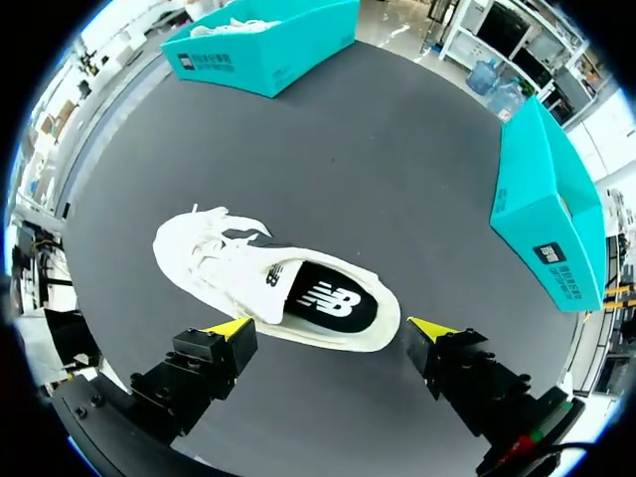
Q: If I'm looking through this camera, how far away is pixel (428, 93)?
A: About 12.2 inches
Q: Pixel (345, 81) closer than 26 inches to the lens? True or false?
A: True
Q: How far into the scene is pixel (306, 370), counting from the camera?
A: About 8.8 inches
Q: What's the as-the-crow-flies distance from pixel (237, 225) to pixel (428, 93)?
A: About 16.8 inches
